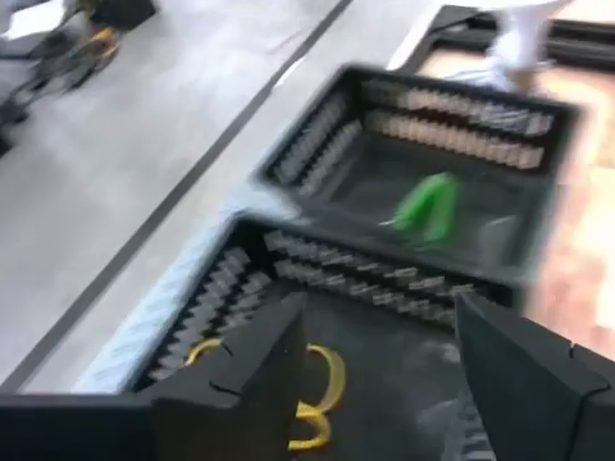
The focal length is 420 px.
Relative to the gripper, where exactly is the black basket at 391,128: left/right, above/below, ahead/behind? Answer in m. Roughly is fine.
Travel 0.02 m to the right, 0.03 m up and 0.21 m forward.
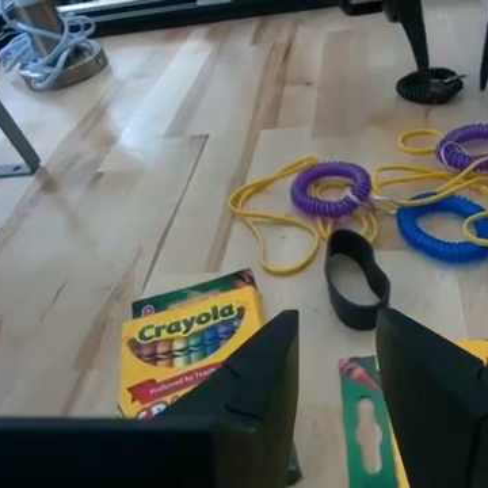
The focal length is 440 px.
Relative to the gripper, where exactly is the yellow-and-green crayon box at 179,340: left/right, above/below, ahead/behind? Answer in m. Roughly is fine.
Travel 0.07 m to the left, 0.06 m down and 0.09 m forward.
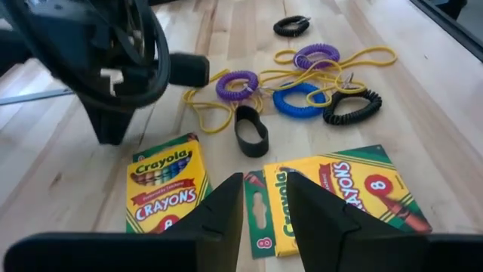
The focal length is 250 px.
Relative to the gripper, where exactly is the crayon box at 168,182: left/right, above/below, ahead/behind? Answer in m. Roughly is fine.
Travel 0.08 m to the left, 0.05 m down and 0.09 m forward.
